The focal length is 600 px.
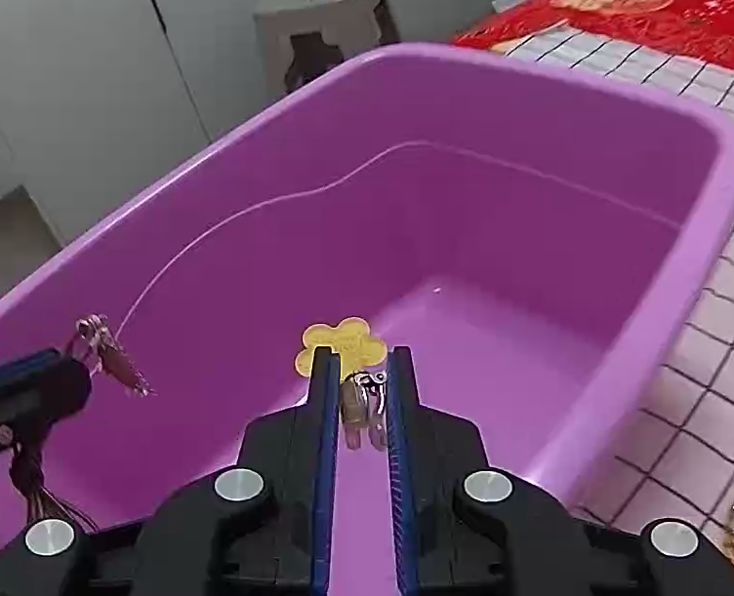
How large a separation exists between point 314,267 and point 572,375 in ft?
0.600

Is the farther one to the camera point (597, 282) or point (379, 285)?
point (379, 285)

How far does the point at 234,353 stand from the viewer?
1.208ft

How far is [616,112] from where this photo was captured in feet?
0.890

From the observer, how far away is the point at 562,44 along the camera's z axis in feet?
2.307

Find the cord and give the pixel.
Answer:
(34, 494)

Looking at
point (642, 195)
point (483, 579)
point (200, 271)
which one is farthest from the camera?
point (200, 271)

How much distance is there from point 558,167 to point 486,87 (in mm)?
62

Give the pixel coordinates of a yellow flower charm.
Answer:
[342, 347]

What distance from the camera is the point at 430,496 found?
0.084 metres

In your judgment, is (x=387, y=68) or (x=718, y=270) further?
(x=718, y=270)

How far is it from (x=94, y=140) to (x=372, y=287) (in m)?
1.308

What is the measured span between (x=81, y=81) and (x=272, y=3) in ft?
1.753

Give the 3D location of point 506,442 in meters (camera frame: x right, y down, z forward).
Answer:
(0.085, 0.090, 0.356)

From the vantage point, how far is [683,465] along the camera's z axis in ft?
1.024

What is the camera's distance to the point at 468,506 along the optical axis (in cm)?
7.8

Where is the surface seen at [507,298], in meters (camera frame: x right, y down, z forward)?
(0.099, 0.002, 0.416)

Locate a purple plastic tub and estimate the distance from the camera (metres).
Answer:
(717,191), 0.200 metres

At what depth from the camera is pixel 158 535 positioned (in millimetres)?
70

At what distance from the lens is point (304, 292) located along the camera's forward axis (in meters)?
0.390
